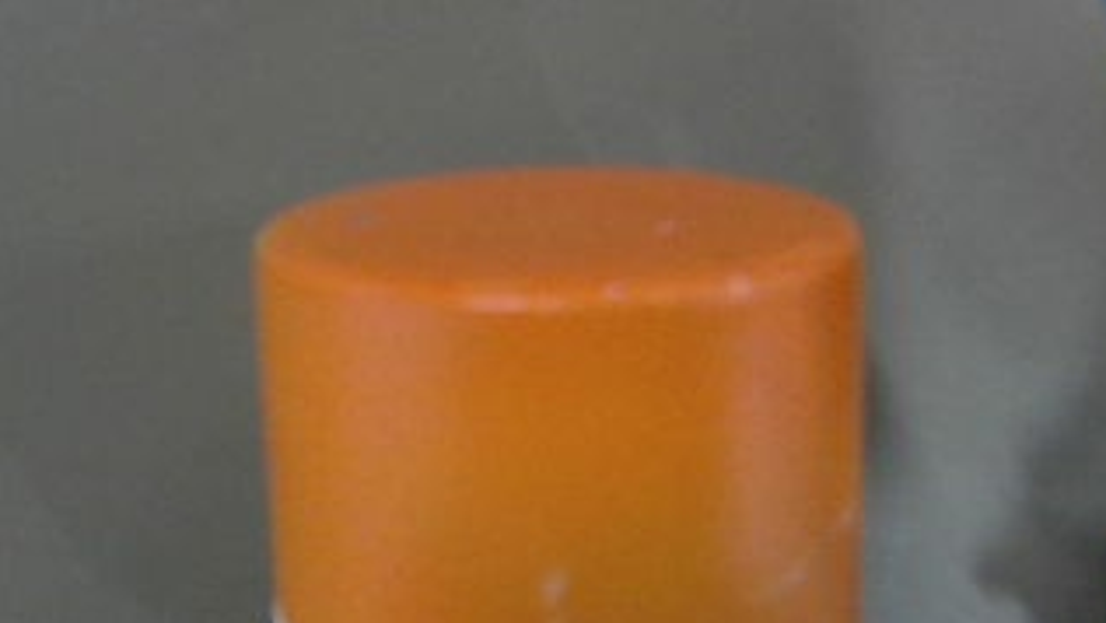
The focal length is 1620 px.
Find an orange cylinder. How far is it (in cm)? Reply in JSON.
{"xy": [561, 547], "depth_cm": 10.7}
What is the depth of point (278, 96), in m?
0.168
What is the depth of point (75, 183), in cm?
16.7
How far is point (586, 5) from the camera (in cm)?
17.0
